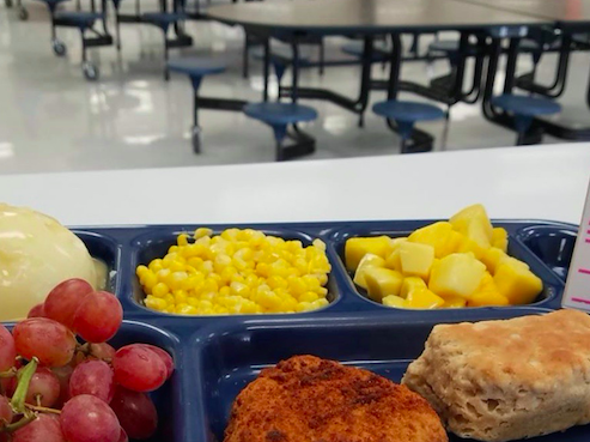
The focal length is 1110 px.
**Can you tell me whether pixel (190, 212) or the breaded chicken patty located at (328, 427) is closer to the camera? Answer in a sentence.**
The breaded chicken patty located at (328, 427) is closest.

**I need the actual distance from the breaded chicken patty located at (328, 427) to the biscuit located at (517, 374), not the on-screen one. Tell me briefly.**
0.076 m or so.

**depth of the biscuit located at (517, 374)
Tell me briefly.**
About 0.423 m from the camera.

**nearer the camera? pixel (62, 308) or pixel (212, 186)
Answer in a sentence.**
Pixel (62, 308) is closer.

**What depth would a depth sensor at the camera report for pixel (148, 280)? Answer in a sentence.**
Pixel (148, 280) sits about 0.524 m away.

